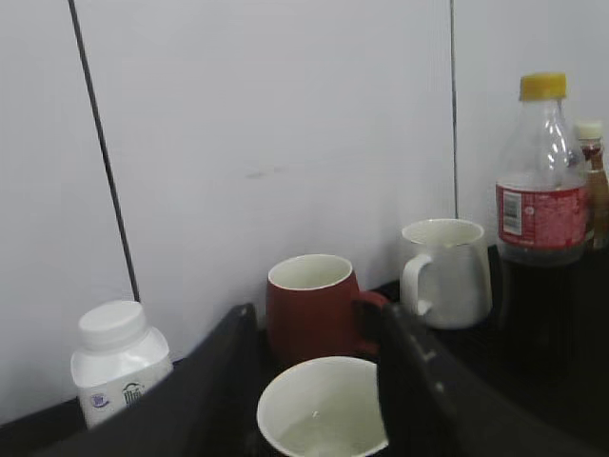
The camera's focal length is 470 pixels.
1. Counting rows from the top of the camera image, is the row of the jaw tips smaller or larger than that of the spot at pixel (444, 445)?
smaller
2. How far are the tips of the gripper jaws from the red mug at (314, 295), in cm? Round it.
~27 cm
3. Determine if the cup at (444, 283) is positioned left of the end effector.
no
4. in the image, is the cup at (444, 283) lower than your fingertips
no
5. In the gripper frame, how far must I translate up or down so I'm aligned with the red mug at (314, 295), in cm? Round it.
13 cm down
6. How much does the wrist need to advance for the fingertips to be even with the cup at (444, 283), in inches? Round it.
~12 in
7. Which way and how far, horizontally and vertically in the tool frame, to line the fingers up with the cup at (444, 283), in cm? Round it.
13 cm right, 15 cm down
